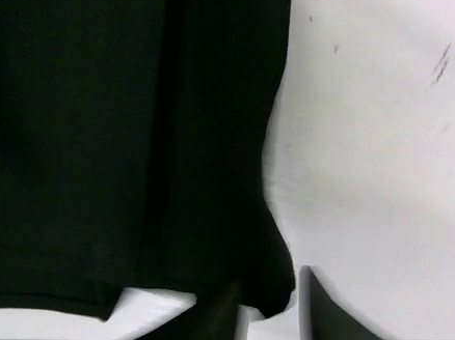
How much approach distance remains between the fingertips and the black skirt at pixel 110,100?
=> Still 4.9 centimeters.
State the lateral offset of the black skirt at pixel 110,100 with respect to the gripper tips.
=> Around 6.1 centimeters left.
